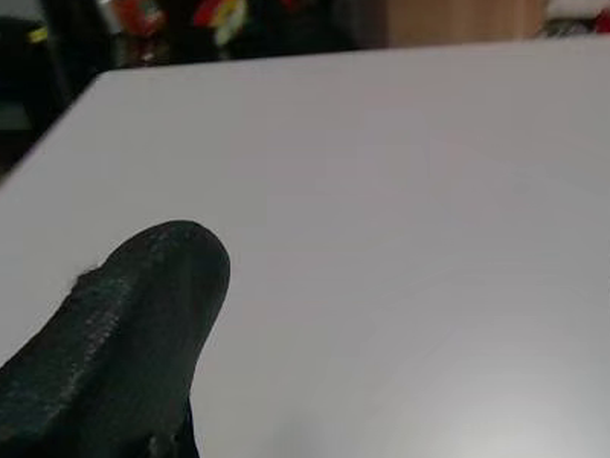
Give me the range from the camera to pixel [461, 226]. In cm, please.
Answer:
37.0 centimeters
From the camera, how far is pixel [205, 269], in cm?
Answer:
10.0 centimeters
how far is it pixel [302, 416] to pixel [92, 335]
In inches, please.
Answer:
8.2 inches
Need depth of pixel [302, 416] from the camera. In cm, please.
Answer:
26.5 centimeters
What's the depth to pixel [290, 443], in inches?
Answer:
10.0 inches
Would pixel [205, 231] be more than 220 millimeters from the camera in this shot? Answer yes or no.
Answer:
no
